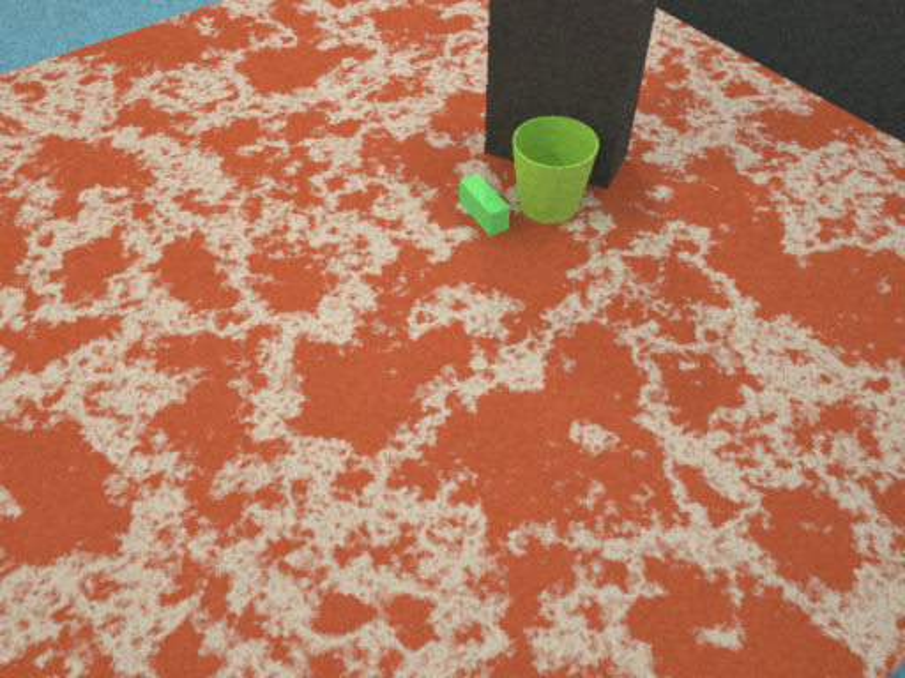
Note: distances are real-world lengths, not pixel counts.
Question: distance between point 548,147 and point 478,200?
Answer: 10cm

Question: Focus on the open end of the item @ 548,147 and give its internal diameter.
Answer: 8cm

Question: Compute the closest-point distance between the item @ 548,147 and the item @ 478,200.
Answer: 2cm

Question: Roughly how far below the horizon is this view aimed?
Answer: 50°

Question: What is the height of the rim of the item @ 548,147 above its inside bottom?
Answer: 8cm

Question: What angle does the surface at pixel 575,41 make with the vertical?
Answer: 0°

